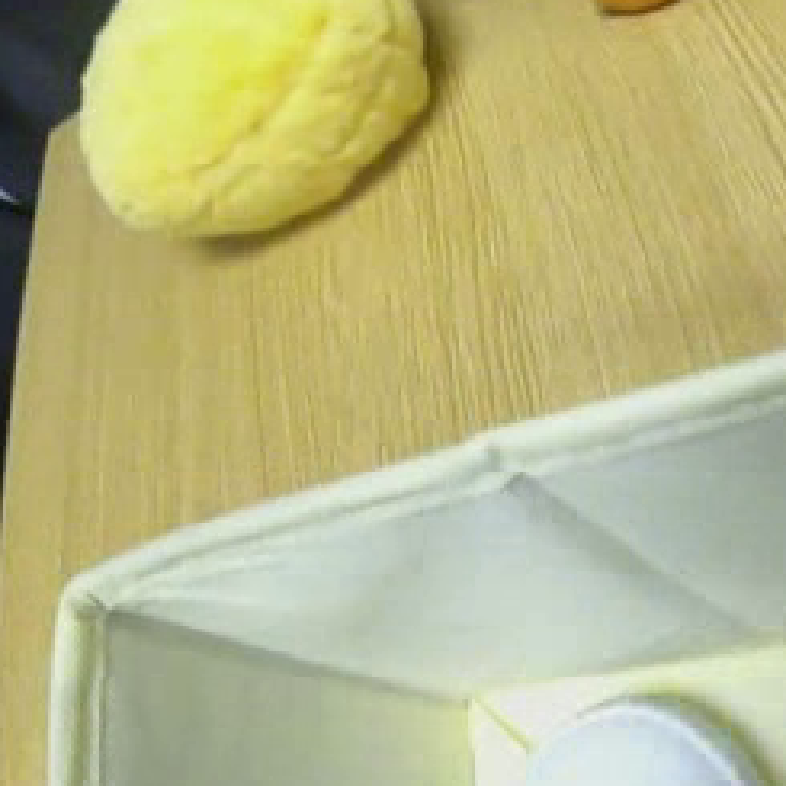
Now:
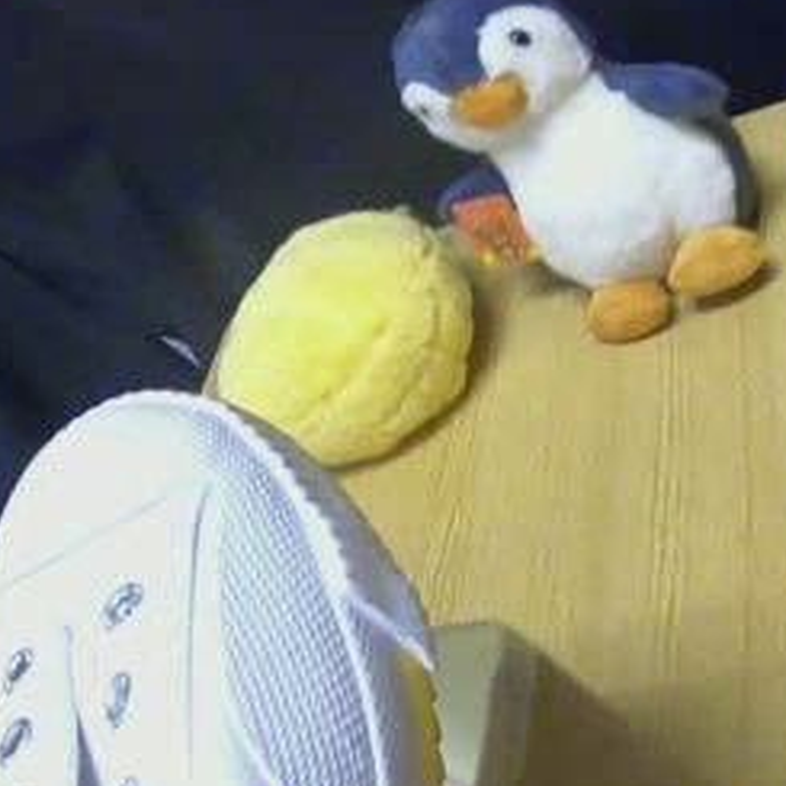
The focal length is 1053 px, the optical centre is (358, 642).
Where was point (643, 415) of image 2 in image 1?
[716, 83]
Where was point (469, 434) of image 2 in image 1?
[462, 145]
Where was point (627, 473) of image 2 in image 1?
[740, 161]
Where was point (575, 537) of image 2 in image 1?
[701, 252]
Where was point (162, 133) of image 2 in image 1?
out of view
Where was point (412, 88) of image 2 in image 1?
out of view
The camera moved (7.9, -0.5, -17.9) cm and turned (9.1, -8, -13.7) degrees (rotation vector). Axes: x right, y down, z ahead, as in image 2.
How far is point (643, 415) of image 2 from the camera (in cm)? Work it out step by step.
In image 1: (716, 83)
Lens distortion: too large to triangulate
Depth by eye ≈ 49.6 cm
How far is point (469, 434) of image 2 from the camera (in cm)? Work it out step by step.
In image 1: (462, 145)
Lens distortion: too large to triangulate
Depth by eye ≈ 57.2 cm
